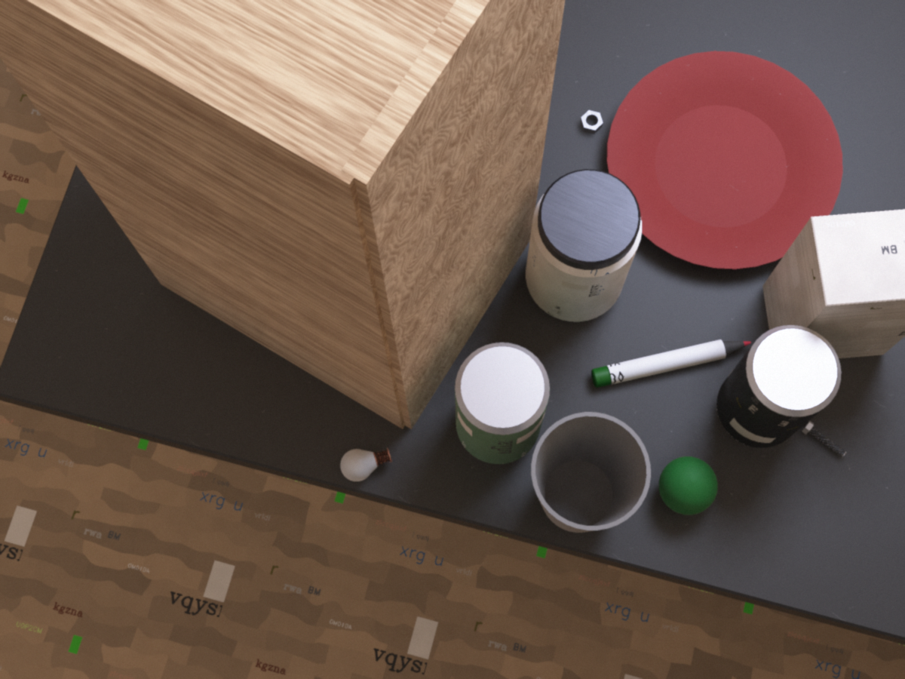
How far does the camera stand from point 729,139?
109.9 cm

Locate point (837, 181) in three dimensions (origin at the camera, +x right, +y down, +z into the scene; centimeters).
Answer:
(31.0, -12.7, 107.0)

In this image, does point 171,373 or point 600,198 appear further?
point 171,373

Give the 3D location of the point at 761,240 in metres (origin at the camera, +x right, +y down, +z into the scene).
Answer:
(0.248, -0.080, 1.066)

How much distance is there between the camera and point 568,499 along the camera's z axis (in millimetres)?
1019

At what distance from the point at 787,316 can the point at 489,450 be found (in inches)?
9.71

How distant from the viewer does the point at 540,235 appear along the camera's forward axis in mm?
947

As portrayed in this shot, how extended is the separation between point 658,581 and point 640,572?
0.654m

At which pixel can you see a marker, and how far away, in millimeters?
(664,362), 1037 millimeters

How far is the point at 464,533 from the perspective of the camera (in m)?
1.678

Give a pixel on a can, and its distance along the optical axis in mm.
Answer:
(500,402), 919 mm

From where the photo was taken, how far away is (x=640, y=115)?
1094 millimetres

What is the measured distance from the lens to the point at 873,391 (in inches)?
41.11

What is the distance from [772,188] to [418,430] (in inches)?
13.82

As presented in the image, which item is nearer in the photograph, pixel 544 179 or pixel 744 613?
pixel 544 179

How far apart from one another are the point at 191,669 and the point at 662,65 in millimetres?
967

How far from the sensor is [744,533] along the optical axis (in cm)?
101.5

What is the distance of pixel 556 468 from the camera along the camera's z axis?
1.026 m
